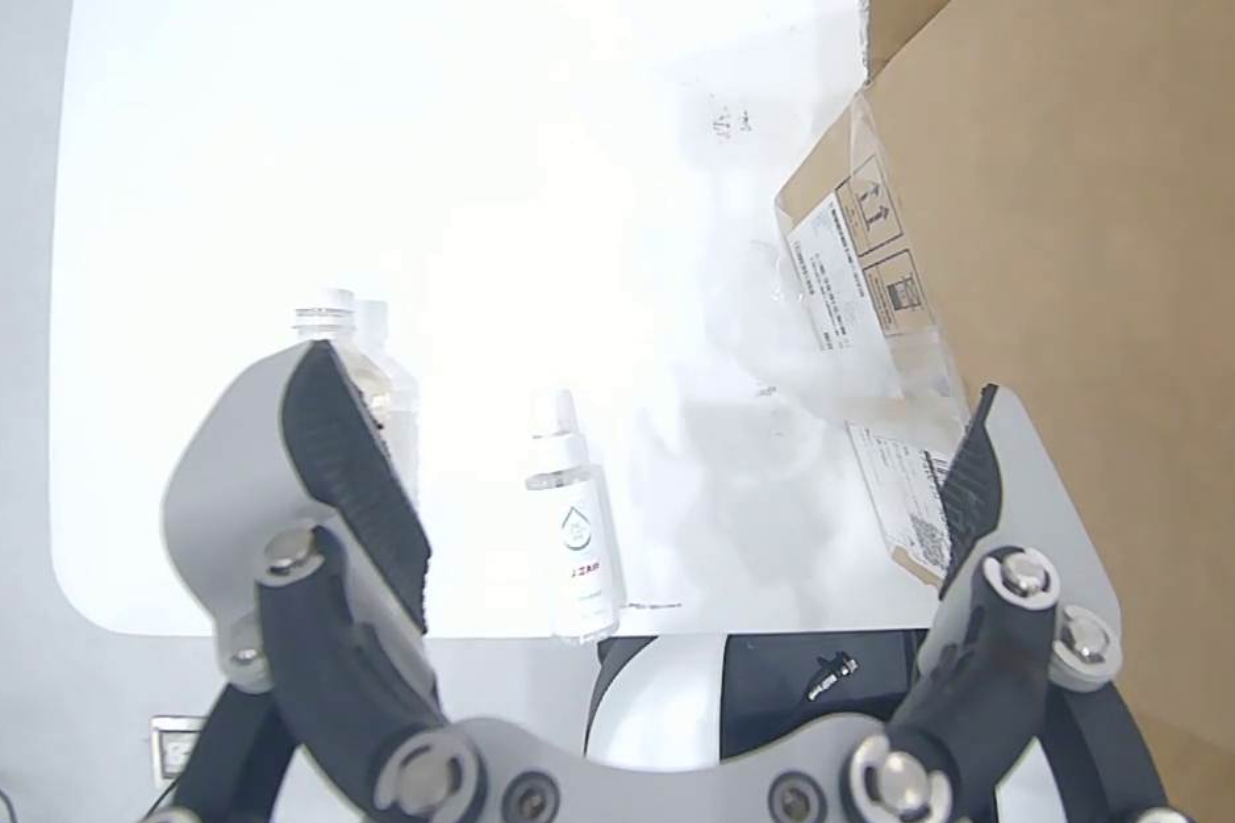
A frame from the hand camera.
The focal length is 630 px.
Question: Length of the small spray bottle located at column 570, row 526 (longest side), in mm? Digits only.
Answer: 137

Question: How wide is the small spray bottle located at column 570, row 526 where the fingers would close on it, in mm? Digits only.
Answer: 39

